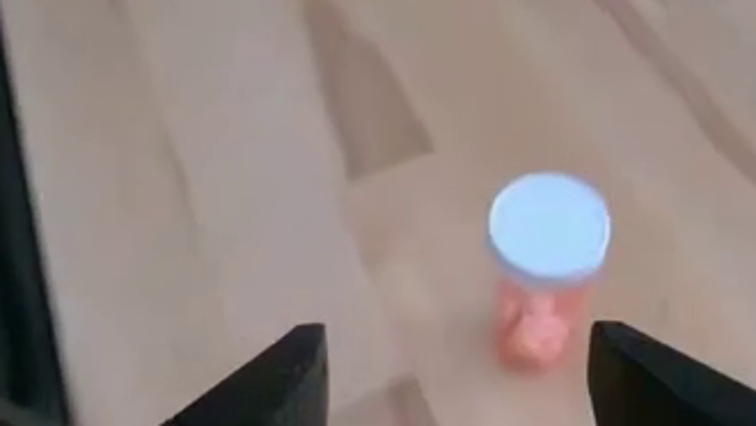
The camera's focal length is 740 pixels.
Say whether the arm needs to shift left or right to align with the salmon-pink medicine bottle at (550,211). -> For the salmon-pink medicine bottle at (550,211), it's right.
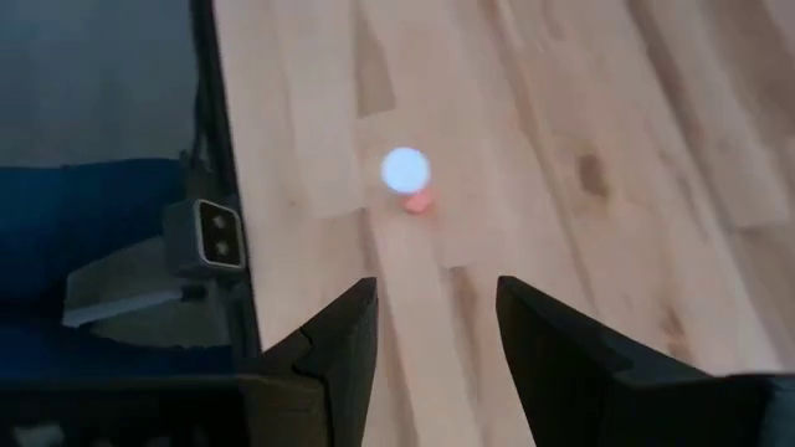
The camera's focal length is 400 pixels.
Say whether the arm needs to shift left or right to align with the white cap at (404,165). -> For the white cap at (404,165), it's left.
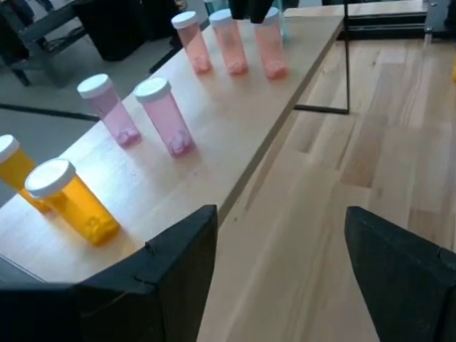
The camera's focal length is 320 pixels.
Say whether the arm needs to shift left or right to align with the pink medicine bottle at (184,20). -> For the pink medicine bottle at (184,20), it's left.
